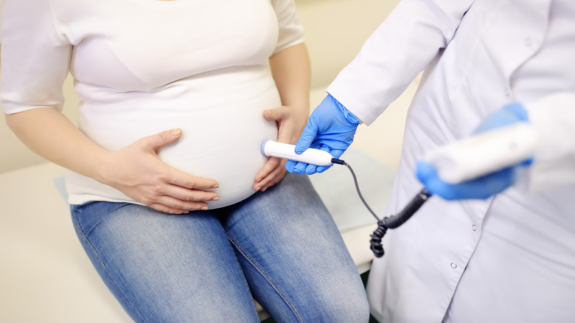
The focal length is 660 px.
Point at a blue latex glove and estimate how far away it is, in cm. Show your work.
Pixel: (485, 181)
Edge pixels: (442, 197), (528, 119)
Size in pixels = sqrt((528 - 442)^2 + (197 - 119)^2) = 116 px
Physical size: about 14.0 cm
Distance from the camera = focal length * physical size / size in pixels = 660 * 14.0 / 116 = 79.7 cm
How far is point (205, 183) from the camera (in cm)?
119.4
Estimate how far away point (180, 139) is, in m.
1.19
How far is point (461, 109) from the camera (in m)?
1.13
